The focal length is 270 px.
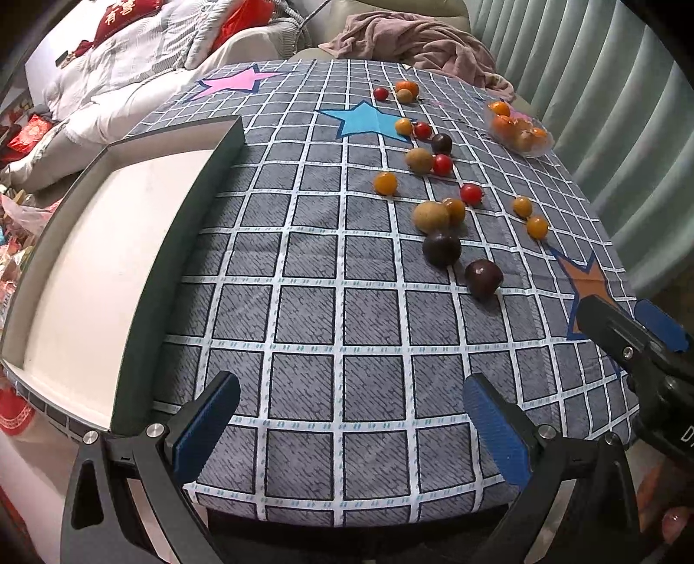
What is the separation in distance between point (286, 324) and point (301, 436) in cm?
6.4

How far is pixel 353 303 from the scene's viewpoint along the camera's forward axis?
0.16 m

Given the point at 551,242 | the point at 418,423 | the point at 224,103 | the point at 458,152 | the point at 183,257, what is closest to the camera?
the point at 418,423

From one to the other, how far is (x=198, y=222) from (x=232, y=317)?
0.274 feet

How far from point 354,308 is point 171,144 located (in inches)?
11.11

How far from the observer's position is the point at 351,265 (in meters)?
0.17

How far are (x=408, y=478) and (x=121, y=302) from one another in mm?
216

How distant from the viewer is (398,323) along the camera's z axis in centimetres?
15.9

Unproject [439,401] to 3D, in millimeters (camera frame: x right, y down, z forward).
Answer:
(51, 60, 138)

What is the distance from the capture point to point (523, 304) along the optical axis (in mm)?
175

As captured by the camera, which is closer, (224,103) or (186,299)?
(186,299)

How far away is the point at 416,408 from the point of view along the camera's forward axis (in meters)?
0.14

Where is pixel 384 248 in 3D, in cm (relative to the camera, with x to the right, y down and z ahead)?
(2.4, -3.4, 18.5)

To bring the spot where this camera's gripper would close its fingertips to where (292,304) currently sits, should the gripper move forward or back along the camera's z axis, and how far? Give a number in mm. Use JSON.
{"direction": "forward", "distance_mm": 28}

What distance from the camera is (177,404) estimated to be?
12.1 centimetres

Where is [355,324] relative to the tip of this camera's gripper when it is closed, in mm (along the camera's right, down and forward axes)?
(3, -19, 26)

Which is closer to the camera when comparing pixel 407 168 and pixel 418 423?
pixel 418 423

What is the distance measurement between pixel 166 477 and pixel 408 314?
0.489ft

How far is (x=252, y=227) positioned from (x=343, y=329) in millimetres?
101

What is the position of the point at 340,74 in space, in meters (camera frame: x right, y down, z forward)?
(-0.018, -0.430, 0.388)

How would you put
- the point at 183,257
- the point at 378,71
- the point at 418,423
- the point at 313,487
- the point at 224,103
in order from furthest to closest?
1. the point at 378,71
2. the point at 224,103
3. the point at 183,257
4. the point at 418,423
5. the point at 313,487

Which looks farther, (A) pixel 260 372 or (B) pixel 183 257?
(B) pixel 183 257

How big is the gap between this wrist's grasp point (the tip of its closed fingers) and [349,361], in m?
0.01

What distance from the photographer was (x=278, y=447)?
118 mm

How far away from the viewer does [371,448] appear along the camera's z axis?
123 millimetres

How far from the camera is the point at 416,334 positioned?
157mm

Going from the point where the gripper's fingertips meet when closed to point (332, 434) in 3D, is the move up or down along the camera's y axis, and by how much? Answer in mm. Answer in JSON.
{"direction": "down", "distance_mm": 36}
